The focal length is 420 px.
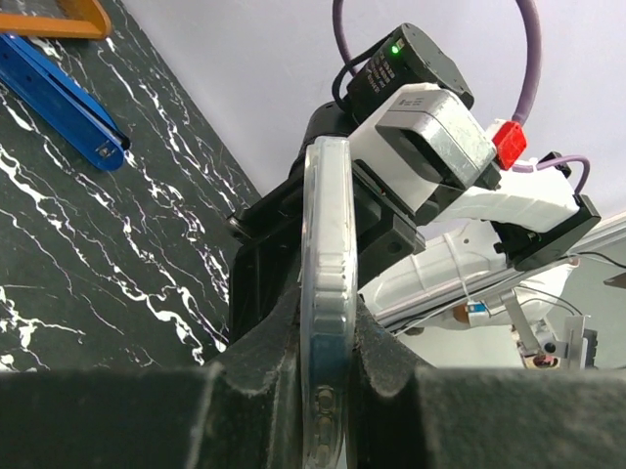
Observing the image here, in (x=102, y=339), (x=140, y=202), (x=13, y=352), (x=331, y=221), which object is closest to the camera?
(x=331, y=221)

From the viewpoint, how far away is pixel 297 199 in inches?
9.10

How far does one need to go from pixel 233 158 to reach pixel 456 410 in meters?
0.769

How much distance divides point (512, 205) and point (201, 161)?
458mm

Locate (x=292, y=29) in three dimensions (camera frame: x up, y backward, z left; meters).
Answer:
(0.337, -0.697, 0.032)

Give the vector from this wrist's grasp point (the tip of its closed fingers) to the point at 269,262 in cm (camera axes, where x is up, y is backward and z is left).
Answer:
(0.3, -9.3, 2.9)

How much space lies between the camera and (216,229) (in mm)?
621

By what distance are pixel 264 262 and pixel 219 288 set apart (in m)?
0.339

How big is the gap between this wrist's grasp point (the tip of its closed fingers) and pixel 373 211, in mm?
74

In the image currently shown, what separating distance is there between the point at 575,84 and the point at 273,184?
54.8cm

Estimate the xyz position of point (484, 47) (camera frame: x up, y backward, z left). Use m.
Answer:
(0.302, -0.669, -0.277)

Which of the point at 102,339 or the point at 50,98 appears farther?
the point at 50,98

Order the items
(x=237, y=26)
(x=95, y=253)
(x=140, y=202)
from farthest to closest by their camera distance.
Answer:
(x=237, y=26) → (x=140, y=202) → (x=95, y=253)

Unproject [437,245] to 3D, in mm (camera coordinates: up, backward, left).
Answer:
(-15, -550, -164)

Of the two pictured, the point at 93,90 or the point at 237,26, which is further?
the point at 237,26

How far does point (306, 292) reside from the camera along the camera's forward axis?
8.6cm

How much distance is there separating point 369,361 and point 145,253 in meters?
0.443

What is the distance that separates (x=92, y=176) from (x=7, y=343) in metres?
0.202

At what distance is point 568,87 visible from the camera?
0.673m

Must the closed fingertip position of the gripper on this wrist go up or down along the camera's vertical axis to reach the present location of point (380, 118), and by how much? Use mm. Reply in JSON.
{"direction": "up", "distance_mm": 79}

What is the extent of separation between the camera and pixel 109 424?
3.2 centimetres

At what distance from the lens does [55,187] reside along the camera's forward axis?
0.411 metres

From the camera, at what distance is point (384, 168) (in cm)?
22.4

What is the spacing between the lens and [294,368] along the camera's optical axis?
0.243ft

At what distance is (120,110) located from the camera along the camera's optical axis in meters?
0.549

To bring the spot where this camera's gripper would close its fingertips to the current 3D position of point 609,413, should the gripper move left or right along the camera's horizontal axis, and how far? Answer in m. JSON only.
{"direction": "right", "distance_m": 0.018}

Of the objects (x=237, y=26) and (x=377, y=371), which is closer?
(x=377, y=371)
